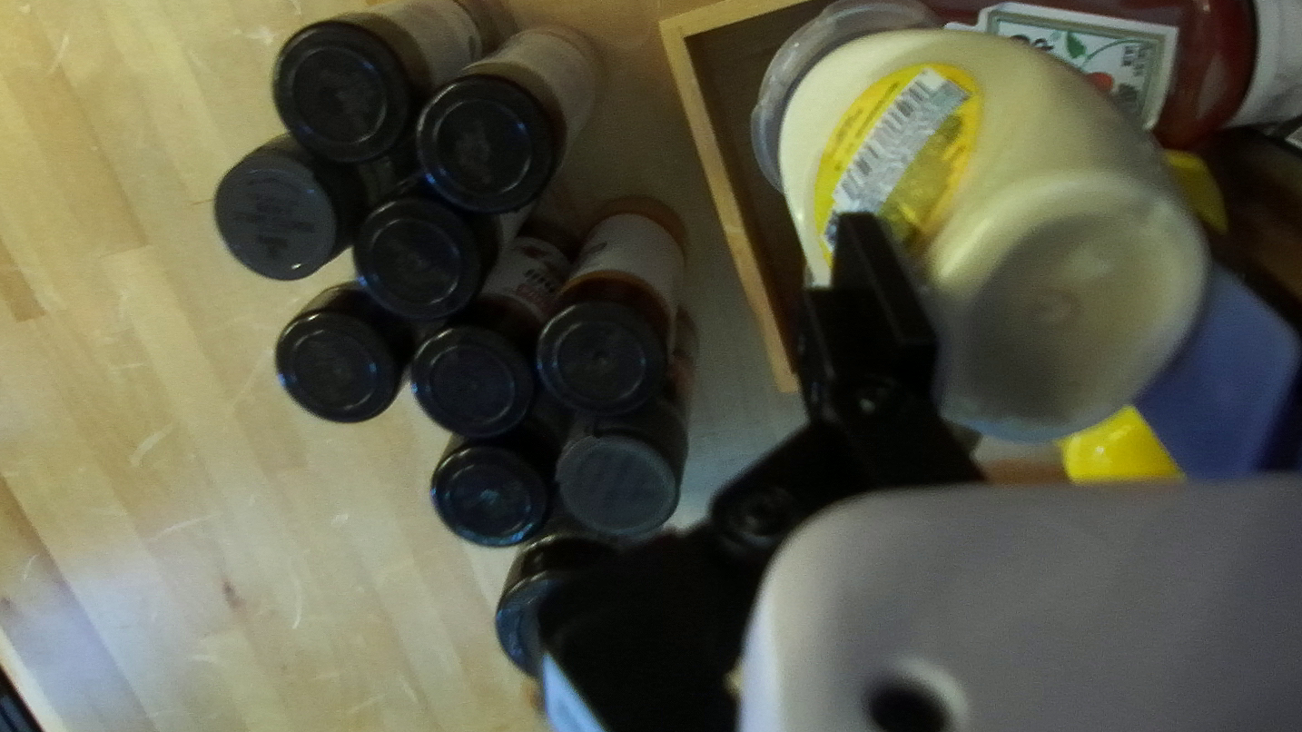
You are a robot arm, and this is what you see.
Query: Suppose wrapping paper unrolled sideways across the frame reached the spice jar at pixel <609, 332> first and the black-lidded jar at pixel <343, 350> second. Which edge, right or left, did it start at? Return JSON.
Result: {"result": "right"}
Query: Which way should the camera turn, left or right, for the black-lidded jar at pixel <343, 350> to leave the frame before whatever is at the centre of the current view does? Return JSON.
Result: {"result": "right"}
